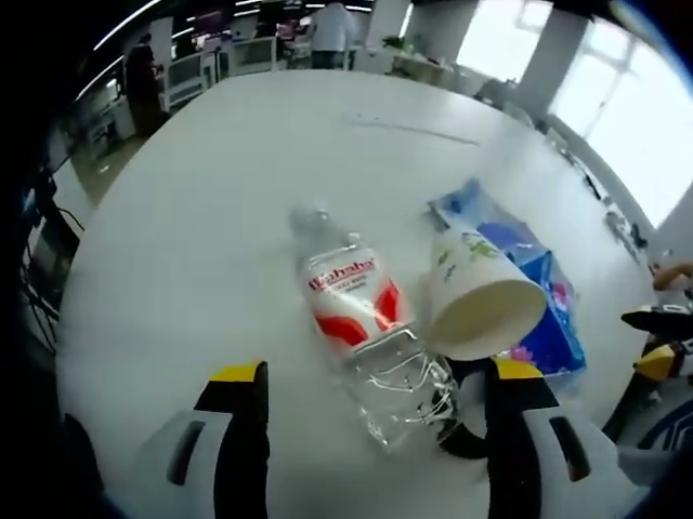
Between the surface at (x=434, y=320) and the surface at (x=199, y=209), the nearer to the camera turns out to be the surface at (x=434, y=320).
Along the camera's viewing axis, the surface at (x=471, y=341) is 125 mm out.
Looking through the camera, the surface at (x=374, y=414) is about 129 mm away.
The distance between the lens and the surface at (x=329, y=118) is 339 mm.
